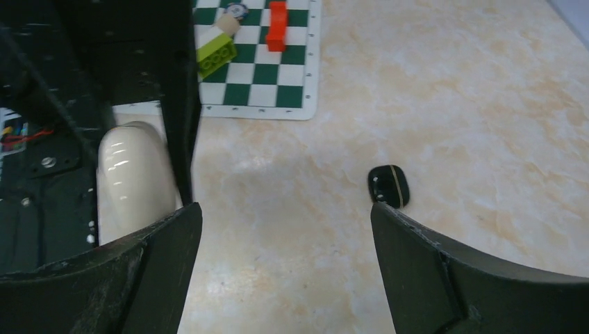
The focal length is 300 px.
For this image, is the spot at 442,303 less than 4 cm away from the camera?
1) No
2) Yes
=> 1
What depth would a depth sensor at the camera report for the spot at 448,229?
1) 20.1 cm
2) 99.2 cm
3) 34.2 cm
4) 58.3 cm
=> 3
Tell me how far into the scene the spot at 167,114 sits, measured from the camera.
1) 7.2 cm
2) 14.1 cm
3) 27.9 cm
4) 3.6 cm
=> 2
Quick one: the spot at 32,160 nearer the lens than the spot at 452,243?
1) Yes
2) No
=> 2
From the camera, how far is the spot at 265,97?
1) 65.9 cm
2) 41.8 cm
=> 2
